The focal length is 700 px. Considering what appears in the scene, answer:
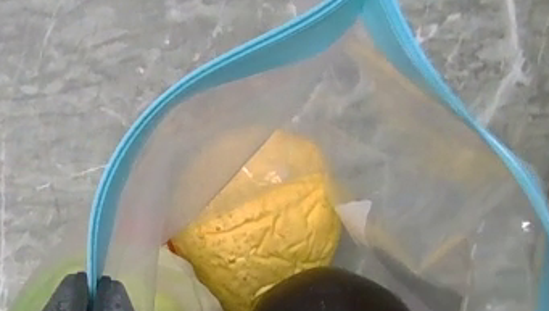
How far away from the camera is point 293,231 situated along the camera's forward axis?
0.277 meters

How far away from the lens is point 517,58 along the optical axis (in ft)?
1.403

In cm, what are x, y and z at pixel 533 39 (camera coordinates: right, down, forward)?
(14.1, -6.4, 43.3)

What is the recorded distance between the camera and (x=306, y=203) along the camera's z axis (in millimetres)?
281

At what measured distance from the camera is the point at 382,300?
24.2 centimetres

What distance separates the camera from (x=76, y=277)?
0.131 meters

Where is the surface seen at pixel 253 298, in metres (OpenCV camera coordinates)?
(-0.009, 0.056, 0.271)

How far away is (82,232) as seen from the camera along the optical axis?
357mm

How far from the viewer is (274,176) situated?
28.4 cm

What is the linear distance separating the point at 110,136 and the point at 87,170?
2.3 centimetres

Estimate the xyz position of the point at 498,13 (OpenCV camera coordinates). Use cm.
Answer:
(12.3, -7.9, 43.4)

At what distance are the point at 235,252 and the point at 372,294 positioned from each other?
56 millimetres

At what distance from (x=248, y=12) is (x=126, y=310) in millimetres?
313

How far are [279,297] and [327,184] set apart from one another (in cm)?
5.5

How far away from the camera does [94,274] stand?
0.135 metres

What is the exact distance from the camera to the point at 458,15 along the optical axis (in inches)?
16.90

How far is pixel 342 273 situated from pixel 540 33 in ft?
0.807
